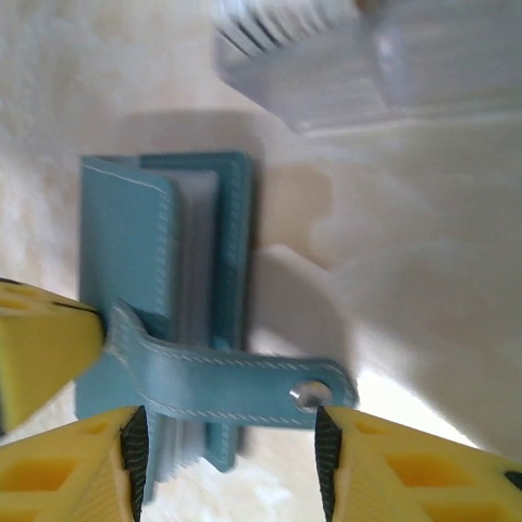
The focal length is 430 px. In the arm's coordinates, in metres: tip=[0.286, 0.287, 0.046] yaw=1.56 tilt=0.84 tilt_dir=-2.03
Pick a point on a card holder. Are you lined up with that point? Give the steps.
Card holder: at (221, 386)
Spot straight below the gripper: (278, 403)
Error right in the image ≈ -0.013 m
Error up in the image ≈ 0.003 m
Image right, in the arm's axes = (cos(yaw), sin(yaw)) = (cos(1.56), sin(1.56)) = (0.011, 1.000)
Image up, in the arm's axes = (-sin(yaw), cos(yaw)) = (-1.000, 0.011)
Move = error right · image right + error up · image up = -0.013 · (0.011, 1.000) + 0.003 · (-1.000, 0.011) = (-0.003, -0.013) m
Goal = tip + move = (0.286, 0.287) + (-0.003, -0.013) = (0.283, 0.274) m
Distance to move = √((-0.003)² + (-0.013)²) = 0.013 m
Lined up (within 0.02 m)? 0.013 < 0.02, so yes
